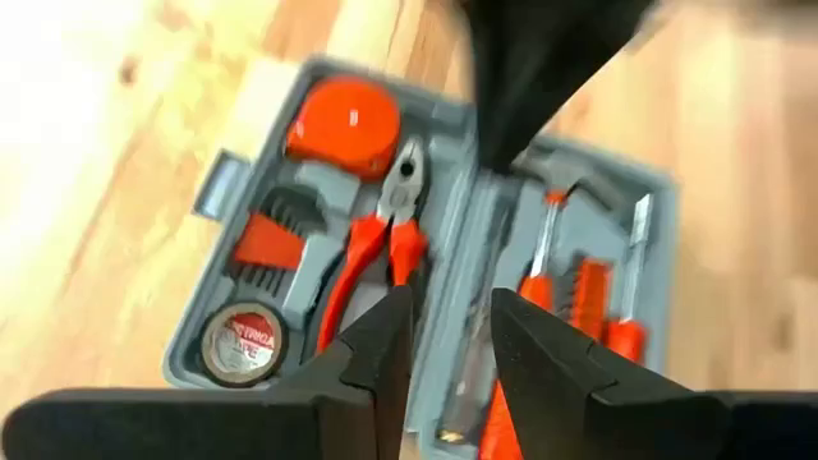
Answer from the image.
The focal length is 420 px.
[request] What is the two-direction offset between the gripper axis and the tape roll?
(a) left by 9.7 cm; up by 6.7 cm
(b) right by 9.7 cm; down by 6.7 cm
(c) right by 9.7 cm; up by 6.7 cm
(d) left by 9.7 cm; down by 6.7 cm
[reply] d
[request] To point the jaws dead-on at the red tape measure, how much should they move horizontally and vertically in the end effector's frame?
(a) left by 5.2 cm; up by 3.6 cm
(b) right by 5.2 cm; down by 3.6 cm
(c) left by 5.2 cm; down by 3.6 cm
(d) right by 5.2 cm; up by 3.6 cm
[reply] a
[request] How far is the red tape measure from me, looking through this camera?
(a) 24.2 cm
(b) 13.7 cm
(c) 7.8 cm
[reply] a
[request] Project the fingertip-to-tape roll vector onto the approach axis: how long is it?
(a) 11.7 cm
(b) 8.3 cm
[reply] b
